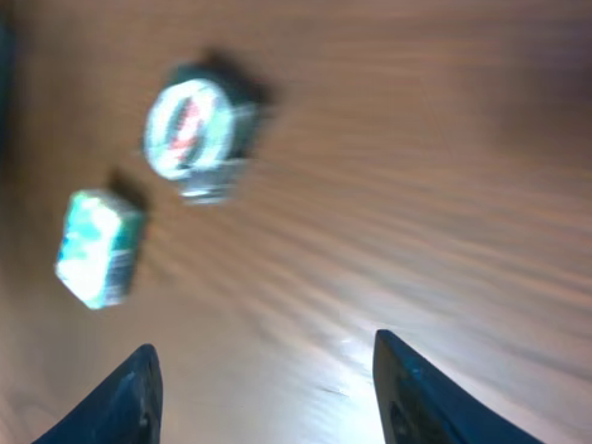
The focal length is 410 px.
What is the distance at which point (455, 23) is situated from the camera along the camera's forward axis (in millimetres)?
181

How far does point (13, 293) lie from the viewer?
402 mm

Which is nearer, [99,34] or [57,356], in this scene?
[99,34]

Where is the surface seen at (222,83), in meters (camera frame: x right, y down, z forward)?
(-0.041, -0.077, 0.226)

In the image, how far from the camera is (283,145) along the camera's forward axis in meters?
0.23

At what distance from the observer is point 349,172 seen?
208mm

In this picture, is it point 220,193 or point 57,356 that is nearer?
point 220,193

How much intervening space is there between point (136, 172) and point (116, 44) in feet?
0.32

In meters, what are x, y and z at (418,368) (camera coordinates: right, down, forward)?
(0.022, 0.027, 0.077)

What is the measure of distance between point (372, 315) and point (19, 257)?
0.37 metres

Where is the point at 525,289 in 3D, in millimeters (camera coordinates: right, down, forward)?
(91, 27, 173)

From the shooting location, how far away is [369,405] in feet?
0.68

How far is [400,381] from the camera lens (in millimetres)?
80

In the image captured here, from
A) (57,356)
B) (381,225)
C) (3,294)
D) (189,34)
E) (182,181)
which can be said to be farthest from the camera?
(3,294)

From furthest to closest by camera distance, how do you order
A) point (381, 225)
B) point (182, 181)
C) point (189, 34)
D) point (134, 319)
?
1. point (134, 319)
2. point (189, 34)
3. point (182, 181)
4. point (381, 225)

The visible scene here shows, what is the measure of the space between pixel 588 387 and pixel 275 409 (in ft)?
0.49

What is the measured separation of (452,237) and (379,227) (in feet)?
0.11

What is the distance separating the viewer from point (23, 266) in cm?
38.7

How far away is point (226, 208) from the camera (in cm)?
24.9

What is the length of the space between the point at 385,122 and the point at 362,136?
12 mm

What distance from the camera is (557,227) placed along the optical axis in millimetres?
167

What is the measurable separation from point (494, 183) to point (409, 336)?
0.254 feet

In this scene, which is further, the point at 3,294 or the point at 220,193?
the point at 3,294
